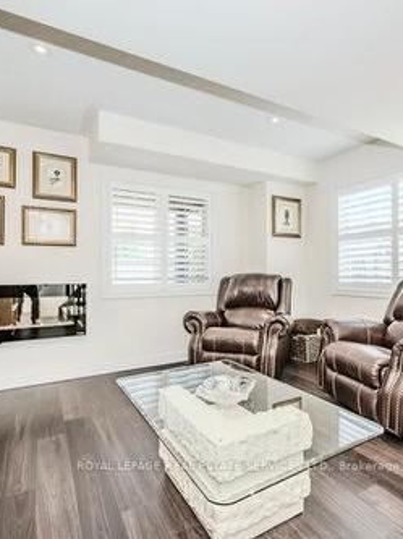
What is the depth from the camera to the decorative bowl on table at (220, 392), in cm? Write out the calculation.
Edges: (195, 388), (251, 392)
Real size across the view ≈ 27.8 cm
Apparent size = sqrt((251 - 195)^2 + (392 - 388)^2) = 56 px
Focal length ≈ 350 px
Distance from the camera = focal length * real size / apparent size = 350 * 27.8 / 56 = 173.8 cm
